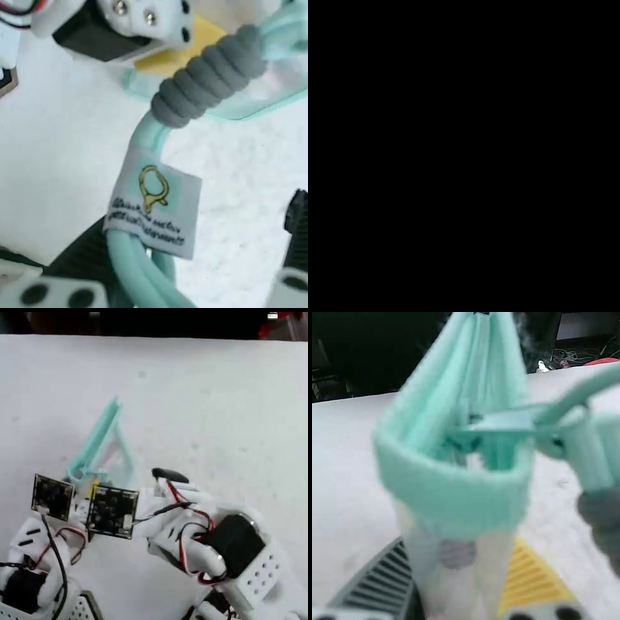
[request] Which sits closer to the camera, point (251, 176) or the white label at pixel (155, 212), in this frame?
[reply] the white label at pixel (155, 212)
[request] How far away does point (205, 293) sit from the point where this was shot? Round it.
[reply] roughly 0.30 m
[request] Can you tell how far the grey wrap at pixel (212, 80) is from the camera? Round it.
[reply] roughly 0.10 m
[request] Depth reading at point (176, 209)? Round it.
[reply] roughly 0.11 m
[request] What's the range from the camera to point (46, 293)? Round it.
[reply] roughly 0.08 m
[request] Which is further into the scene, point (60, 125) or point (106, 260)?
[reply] point (60, 125)
